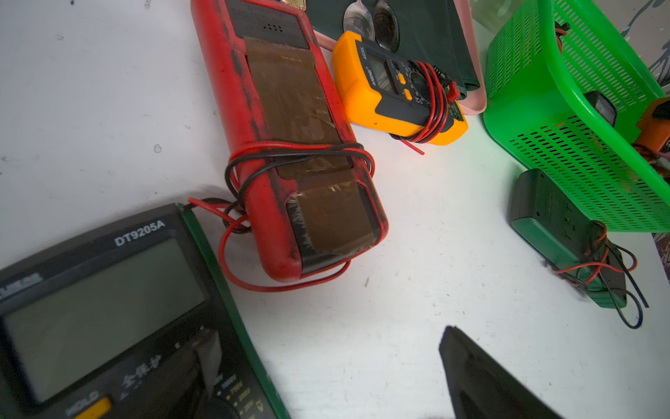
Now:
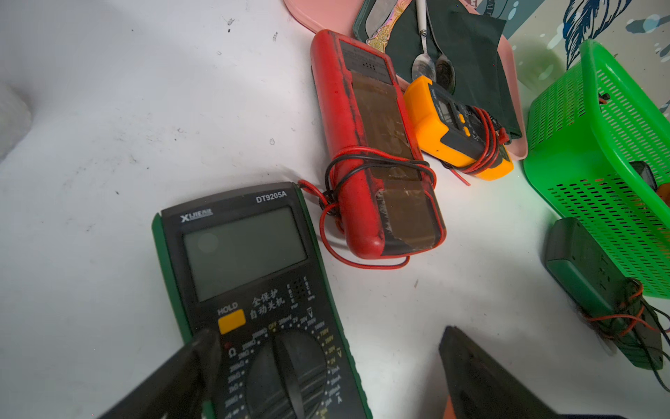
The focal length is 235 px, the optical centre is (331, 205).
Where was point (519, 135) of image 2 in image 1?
[477, 85]
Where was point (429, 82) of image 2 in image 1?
[358, 38]
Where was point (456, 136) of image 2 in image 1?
[394, 102]
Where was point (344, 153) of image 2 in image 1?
[238, 154]
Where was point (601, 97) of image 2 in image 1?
[561, 28]
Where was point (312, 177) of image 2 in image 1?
[222, 184]
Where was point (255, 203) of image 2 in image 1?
[113, 247]
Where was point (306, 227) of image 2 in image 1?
[201, 258]
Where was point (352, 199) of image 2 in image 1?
[257, 213]
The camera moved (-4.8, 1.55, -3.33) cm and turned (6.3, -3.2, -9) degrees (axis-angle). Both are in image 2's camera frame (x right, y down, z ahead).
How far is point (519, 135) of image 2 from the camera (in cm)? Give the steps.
Same point in image 1: (477, 85)
Lens distortion: small, but non-square pixels can throw off triangulation
Estimated depth ≈ 34.3 cm
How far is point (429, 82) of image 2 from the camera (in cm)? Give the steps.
Same point in image 1: (358, 38)
Lens distortion: small, but non-square pixels can throw off triangulation
Estimated depth ≈ 23.5 cm
